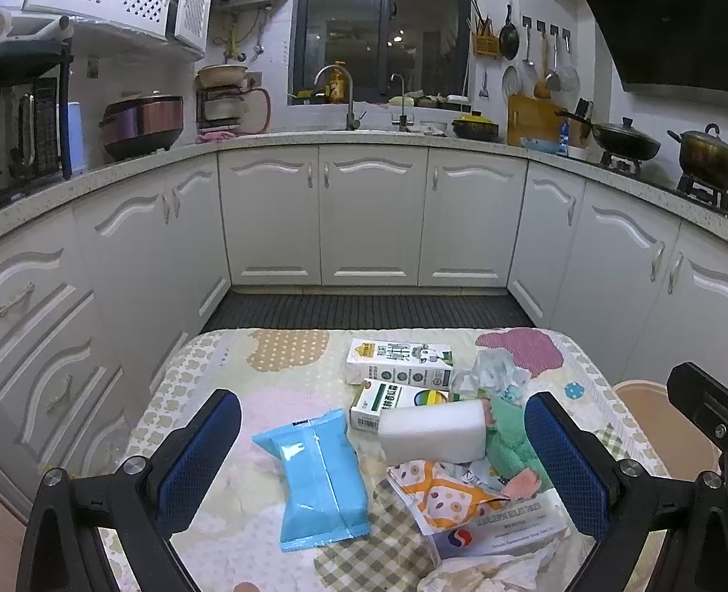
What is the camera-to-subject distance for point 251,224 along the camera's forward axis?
146.1cm

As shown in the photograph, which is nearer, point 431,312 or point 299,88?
point 431,312

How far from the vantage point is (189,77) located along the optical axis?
1.381 meters

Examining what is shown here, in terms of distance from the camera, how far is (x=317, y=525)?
0.216 m

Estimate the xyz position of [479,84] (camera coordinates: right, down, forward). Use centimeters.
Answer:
(65.6, -124.2, 162.4)

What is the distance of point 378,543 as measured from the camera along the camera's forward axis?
0.216 meters

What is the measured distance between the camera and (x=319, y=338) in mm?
465

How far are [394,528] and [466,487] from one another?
78 millimetres

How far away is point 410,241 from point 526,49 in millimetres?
1247

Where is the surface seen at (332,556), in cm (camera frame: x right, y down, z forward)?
(-2.7, 19.9, 20.4)

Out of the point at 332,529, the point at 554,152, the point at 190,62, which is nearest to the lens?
the point at 332,529

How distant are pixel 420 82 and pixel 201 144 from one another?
132.4 cm

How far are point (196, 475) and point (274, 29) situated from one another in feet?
7.004

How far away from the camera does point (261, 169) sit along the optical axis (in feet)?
4.415

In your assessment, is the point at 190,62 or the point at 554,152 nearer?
the point at 554,152

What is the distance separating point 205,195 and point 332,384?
1.167 m

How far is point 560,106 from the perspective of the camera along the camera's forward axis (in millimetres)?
1387

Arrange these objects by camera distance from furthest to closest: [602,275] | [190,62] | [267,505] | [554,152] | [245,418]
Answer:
[190,62]
[554,152]
[602,275]
[245,418]
[267,505]

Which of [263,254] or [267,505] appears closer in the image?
[267,505]

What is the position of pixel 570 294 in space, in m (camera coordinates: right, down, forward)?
(0.735, -0.010, 1.057)

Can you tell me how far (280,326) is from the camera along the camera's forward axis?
139.2 centimetres

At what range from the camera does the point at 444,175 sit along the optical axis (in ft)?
4.490

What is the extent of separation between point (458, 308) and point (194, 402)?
4.416 feet
